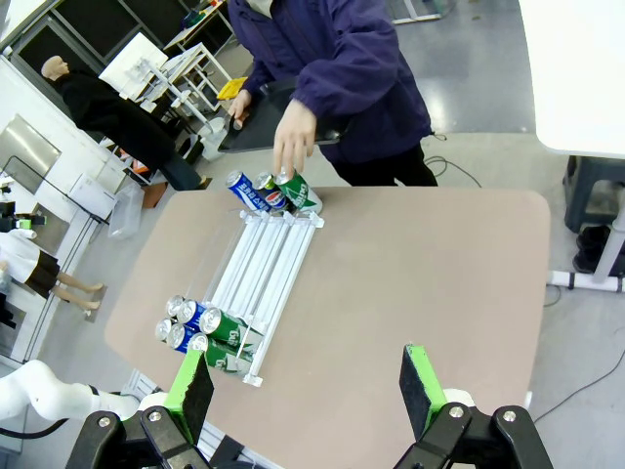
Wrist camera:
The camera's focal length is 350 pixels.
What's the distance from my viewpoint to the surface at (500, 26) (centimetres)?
220.3 centimetres
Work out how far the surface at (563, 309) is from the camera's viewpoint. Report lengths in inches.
46.2 inches
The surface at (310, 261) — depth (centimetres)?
75.4 centimetres
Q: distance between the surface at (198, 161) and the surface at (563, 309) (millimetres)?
3194 millimetres
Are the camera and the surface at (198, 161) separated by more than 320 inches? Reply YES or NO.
NO
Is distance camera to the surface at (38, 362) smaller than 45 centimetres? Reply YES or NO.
NO
